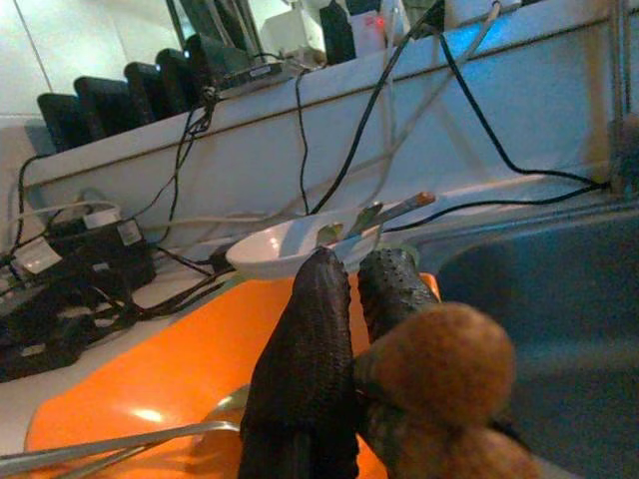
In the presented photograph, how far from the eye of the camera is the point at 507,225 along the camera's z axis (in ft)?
1.560

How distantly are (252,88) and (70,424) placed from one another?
1.464 feet

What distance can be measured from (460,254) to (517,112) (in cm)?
20.1

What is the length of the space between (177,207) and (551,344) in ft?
1.856

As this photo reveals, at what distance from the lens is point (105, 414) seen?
0.228 metres

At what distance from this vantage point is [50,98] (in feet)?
2.325

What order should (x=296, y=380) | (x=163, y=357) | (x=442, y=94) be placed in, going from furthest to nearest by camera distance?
(x=442, y=94)
(x=163, y=357)
(x=296, y=380)

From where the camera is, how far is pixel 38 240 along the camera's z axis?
23.05 inches

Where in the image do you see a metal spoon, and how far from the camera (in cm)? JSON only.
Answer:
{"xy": [121, 442], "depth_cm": 18.9}

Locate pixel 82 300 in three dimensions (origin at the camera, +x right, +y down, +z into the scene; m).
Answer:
(-0.352, 0.090, 0.591)

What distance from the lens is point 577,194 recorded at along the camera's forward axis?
49.5 cm

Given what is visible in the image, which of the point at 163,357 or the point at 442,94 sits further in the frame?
the point at 442,94

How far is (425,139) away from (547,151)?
15.1 centimetres

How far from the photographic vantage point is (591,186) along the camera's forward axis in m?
0.487

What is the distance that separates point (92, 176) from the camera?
27.39 inches

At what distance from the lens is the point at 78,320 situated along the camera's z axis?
463 millimetres

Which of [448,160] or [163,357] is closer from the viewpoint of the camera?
[163,357]

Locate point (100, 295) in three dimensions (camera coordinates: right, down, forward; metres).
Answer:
(-0.322, 0.082, 0.586)
